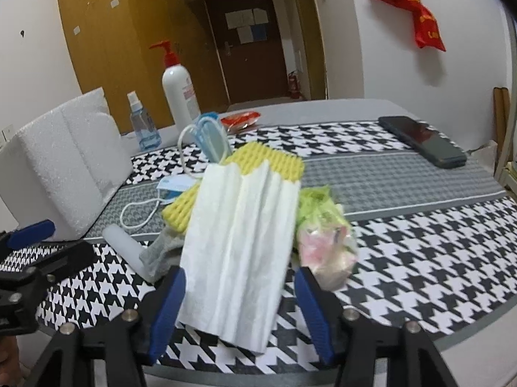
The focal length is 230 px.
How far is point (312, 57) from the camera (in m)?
2.11
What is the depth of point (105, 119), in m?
0.28
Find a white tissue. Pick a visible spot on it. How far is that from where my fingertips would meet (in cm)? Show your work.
Where the fingertips would meet: at (241, 274), depth ≈ 12.9 cm
White tissue: at (239, 252), depth ≈ 13.1 cm
Forward = object depth − fingertip depth = 13.1 − 12.9 = 0.2 cm
Right of the fingertips ≈ -0.1 cm
Down from the fingertips ≈ -1.2 cm
Total distance = √(forward² + right² + down²) = √(0.2² + (-0.1)² + (-1.2)²) = 1.2 cm
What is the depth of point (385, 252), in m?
0.15
